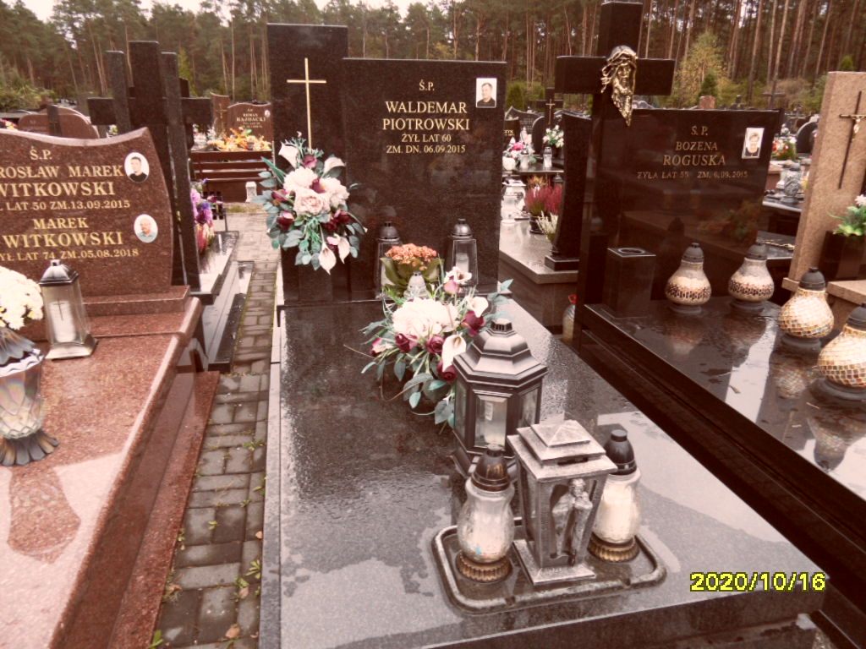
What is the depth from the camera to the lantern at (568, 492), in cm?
113.4
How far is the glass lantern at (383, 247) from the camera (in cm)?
281.2
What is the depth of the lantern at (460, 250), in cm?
281.9
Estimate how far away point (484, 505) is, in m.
1.06
